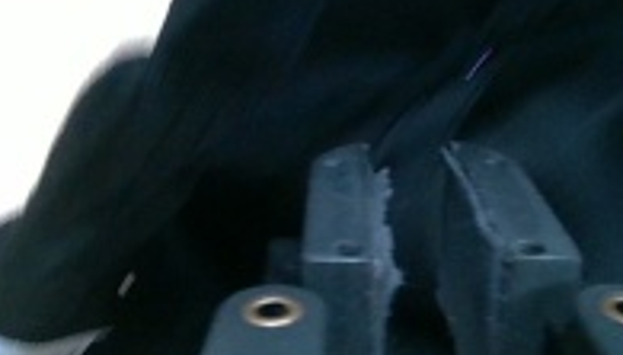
[request] What's the depth to the spot at pixel x=308, y=321? No need to be exact.
[reply] about 7 cm
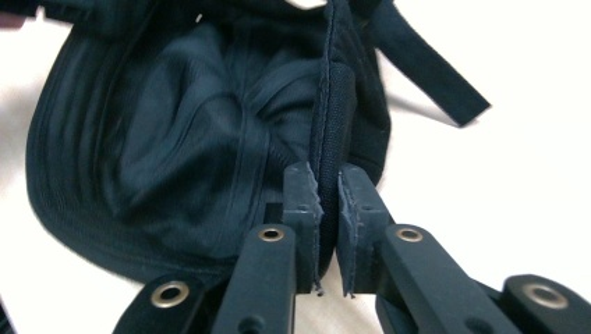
[request] What's the depth to the spot at pixel x=53, y=252? No need to be exact.
[reply] about 16 cm
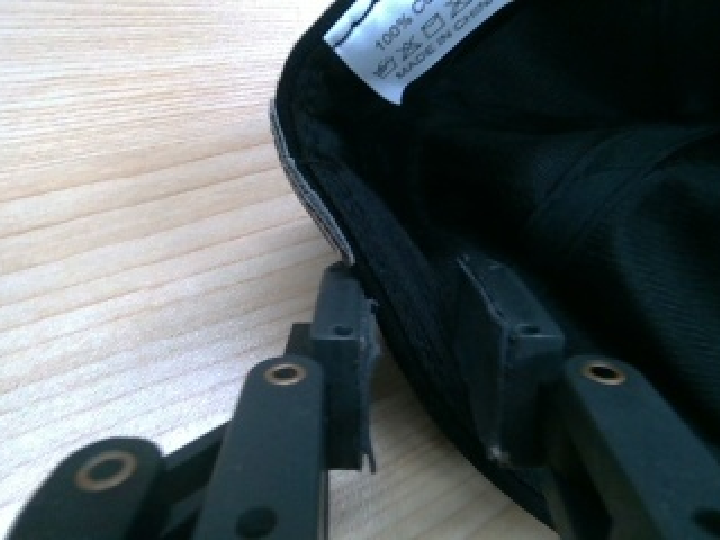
[request] What's the depth to the spot at pixel x=84, y=82? No need to be exact.
[reply] about 15 cm
